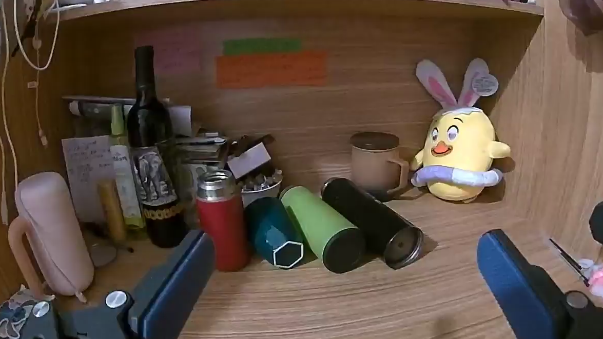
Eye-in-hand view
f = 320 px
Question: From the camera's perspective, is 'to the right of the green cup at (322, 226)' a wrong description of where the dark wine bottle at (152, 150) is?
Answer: Yes

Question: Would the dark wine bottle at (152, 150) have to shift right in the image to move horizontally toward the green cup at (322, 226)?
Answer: Yes

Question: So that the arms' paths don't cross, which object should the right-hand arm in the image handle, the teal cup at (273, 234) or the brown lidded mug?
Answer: The brown lidded mug

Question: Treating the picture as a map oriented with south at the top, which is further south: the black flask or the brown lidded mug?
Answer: The brown lidded mug

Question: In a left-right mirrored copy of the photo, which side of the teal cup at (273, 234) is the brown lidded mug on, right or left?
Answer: Left

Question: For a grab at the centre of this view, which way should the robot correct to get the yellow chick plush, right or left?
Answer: Right

